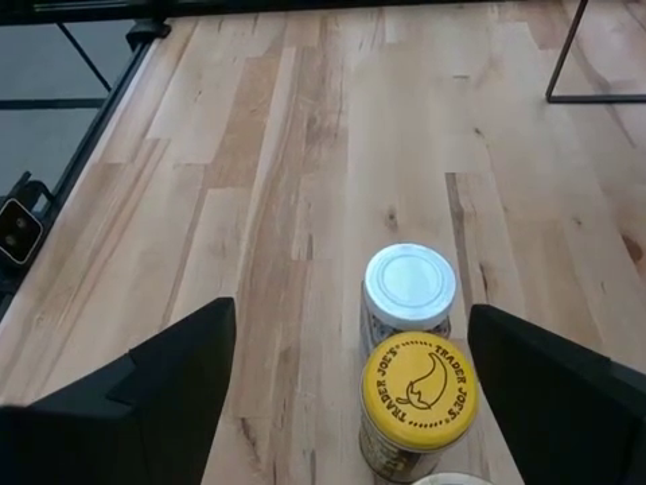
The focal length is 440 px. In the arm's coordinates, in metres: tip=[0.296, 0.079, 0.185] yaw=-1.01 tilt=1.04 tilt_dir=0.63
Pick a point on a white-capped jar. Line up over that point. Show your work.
White-capped jar: at (409, 291)
Spot straight below the gripper: (365, 477)
Gap right in the picture ≈ 0.027 m
Gap up in the picture ≈ 0.061 m
Picture right, in the arm's axes = (cos(yaw), sin(yaw)) = (cos(-1.01), sin(-1.01)) = (0.532, -0.847)
Picture up, in the arm's axes = (-sin(yaw), cos(yaw)) = (0.847, 0.532)
Move = gap right × picture right + gap up × picture up = 0.027 × (0.532, -0.847) + 0.061 × (0.847, 0.532) = (0.066, 0.010) m
Goal = tip + move = (0.296, 0.079) + (0.066, 0.010) = (0.362, 0.089) m
Length of the move = √(0.066² + 0.010²) = 0.067 m
Already lined up (within 0.02 m)? 0.067 ≥ 0.02, so no
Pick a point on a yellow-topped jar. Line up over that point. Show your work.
Yellow-topped jar: at (420, 384)
Spot straight below the gripper: (365, 477)
Gap right in the picture ≈ 0.025 m
Gap up in the picture ≈ 0.015 m
Picture right, in the arm's axes = (cos(yaw), sin(yaw)) = (cos(-1.01), sin(-1.01)) = (0.532, -0.847)
Picture up, in the arm's axes = (-sin(yaw), cos(yaw)) = (0.847, 0.532)
Move = gap right × picture right + gap up × picture up = 0.025 × (0.532, -0.847) + 0.015 × (0.847, 0.532) = (0.026, -0.013) m
Goal = tip + move = (0.296, 0.079) + (0.026, -0.013) = (0.322, 0.066) m
Length of the move = √(0.026² + (-0.013)²) = 0.029 m
Already lined up (within 0.02 m)? 0.029 ≥ 0.02, so no
